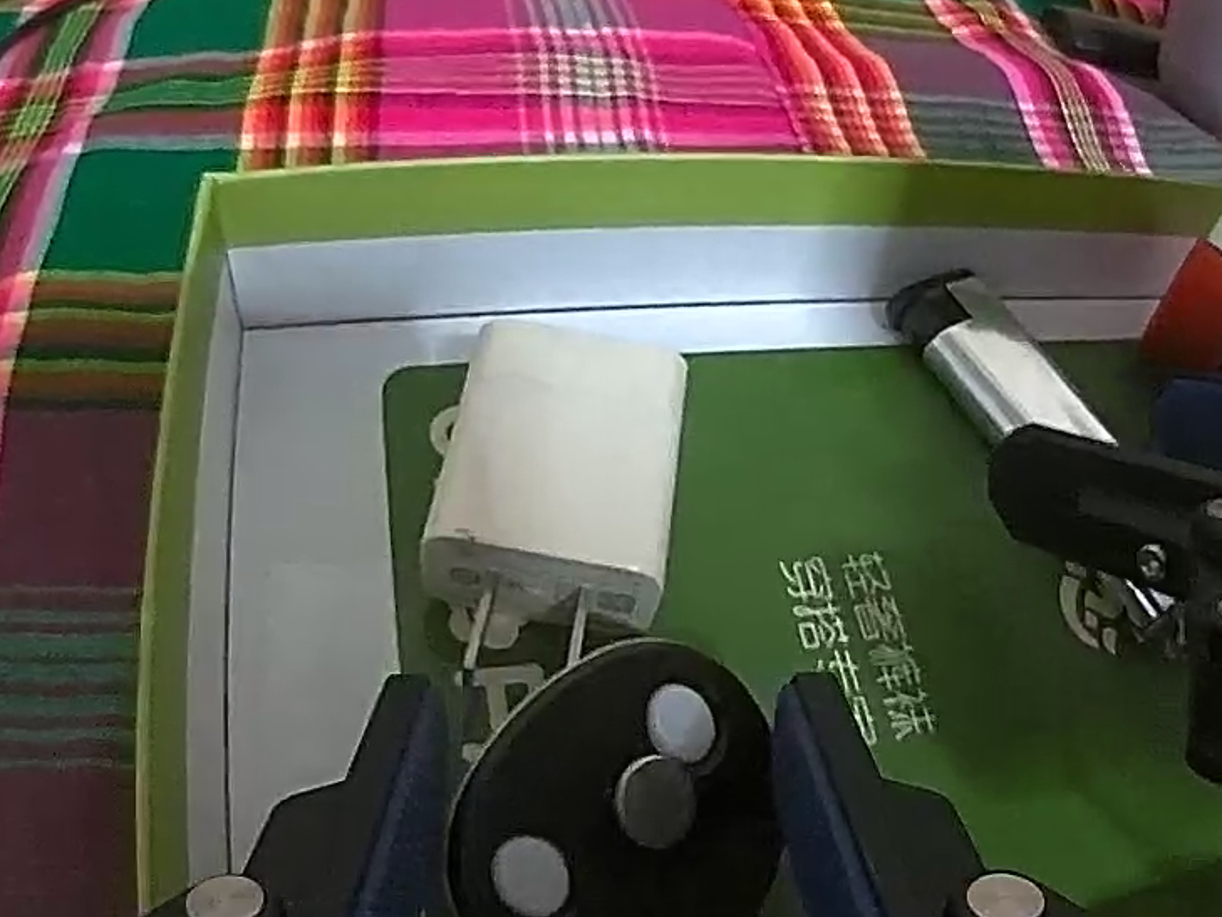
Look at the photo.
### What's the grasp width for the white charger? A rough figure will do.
My estimate is 0.03 m.

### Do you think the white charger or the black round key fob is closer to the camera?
Closer: the black round key fob

